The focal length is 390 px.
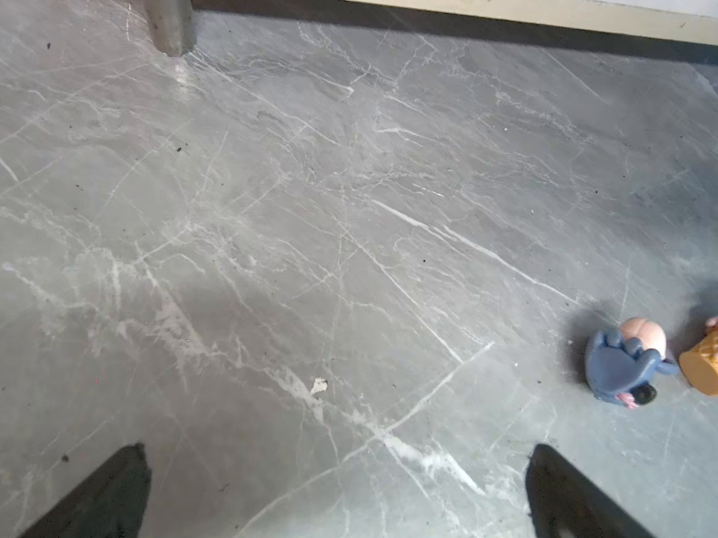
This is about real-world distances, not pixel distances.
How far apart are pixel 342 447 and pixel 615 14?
245 millimetres

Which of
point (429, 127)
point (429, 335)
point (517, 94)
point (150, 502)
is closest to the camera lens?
point (150, 502)

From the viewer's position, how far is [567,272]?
9.06 inches

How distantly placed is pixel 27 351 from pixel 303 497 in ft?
0.400

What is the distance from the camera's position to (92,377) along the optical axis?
153 millimetres

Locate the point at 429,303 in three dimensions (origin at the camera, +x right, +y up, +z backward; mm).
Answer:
(34, -15, -202)

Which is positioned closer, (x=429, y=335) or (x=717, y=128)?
(x=429, y=335)

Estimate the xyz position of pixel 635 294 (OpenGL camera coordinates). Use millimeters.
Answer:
(160, -13, -239)

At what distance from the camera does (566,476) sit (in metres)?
0.087

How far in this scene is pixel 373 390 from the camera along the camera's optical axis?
183mm

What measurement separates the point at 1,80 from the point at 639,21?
0.326 metres

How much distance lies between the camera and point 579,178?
0.827 ft

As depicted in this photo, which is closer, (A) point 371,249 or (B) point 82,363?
(B) point 82,363

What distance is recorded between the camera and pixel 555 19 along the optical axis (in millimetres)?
202

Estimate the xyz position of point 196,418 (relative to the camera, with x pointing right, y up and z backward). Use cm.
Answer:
(-6.7, -5.6, -16.1)

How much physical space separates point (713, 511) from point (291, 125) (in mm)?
283

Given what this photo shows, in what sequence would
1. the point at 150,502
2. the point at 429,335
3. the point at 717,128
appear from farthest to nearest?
the point at 717,128 > the point at 429,335 > the point at 150,502

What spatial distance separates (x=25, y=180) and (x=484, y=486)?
0.791 feet

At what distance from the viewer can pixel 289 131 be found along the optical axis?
0.673ft

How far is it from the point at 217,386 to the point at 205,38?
17.2 centimetres

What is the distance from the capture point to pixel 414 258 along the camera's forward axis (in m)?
0.206

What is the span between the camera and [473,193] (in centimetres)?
22.7

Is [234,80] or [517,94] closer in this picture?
[234,80]
